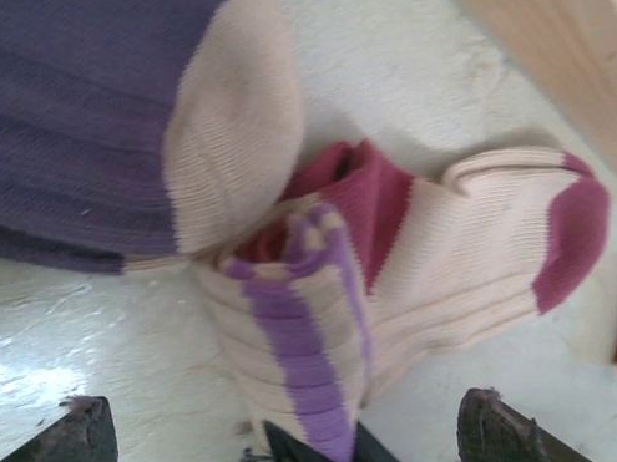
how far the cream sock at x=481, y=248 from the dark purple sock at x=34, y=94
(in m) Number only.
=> 0.168
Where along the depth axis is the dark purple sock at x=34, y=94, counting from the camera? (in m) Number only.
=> 0.099
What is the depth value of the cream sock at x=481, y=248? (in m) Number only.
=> 0.201
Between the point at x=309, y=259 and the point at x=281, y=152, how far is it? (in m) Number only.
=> 0.028
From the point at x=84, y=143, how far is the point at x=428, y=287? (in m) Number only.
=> 0.133
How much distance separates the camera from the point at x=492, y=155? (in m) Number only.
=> 0.199
